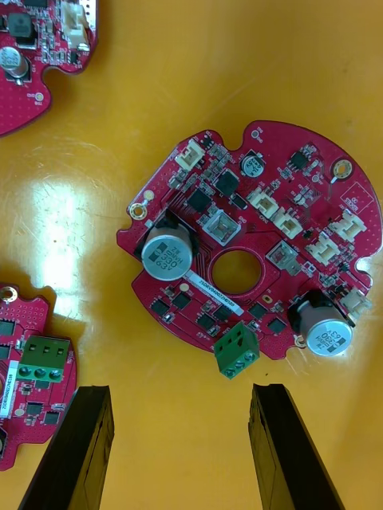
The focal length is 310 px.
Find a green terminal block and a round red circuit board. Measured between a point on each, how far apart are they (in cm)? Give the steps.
Green terminal block: pixel (238, 347), depth ≈ 11.7 cm
Round red circuit board: pixel (314, 183), depth ≈ 10.3 cm
Difference in the image plane ≈ 6.3 cm
Depth difference = 11.7 − 10.3 = 1.4 cm
Distance = √(difference in the image plane² + depth difference²) = √(6.3² + 1.4²) = 6.5 cm
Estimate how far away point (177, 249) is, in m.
0.096
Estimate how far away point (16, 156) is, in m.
0.106
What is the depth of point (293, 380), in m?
0.141
